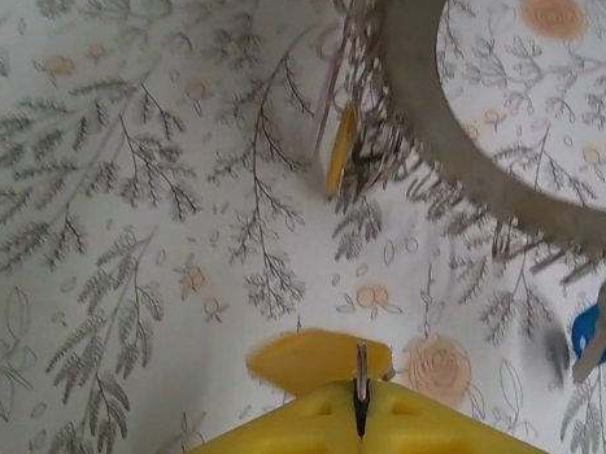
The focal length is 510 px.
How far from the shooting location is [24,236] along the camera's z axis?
0.726 feet

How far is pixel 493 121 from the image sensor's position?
0.252 meters

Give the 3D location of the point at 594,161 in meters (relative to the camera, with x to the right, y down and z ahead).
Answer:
(0.149, -0.034, 0.245)

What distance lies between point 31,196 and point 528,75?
252 millimetres

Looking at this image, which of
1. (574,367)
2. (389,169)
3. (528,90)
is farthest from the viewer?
(528,90)

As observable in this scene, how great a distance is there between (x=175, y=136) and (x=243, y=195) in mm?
44

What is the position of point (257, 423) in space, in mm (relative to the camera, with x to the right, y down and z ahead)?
(-7, 29, 76)

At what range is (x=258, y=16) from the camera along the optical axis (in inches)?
10.76

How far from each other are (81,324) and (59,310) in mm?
11

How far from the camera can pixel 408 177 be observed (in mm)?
237

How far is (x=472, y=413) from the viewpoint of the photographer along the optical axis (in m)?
0.197

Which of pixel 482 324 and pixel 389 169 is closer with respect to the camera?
pixel 482 324

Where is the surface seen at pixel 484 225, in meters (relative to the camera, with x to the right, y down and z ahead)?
(0.085, -0.001, 0.229)

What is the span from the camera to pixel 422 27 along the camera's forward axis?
0.122 m

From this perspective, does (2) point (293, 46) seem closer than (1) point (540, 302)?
No

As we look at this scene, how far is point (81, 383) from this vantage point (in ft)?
0.652

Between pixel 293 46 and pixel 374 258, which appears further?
pixel 293 46

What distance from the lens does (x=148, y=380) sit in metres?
0.200

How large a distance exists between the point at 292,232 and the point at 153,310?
65 millimetres

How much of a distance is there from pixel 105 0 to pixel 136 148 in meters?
0.094

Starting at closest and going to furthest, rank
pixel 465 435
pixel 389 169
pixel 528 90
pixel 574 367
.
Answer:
pixel 465 435
pixel 574 367
pixel 389 169
pixel 528 90

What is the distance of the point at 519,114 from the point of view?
10.01 inches

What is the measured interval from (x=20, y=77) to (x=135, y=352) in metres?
0.148
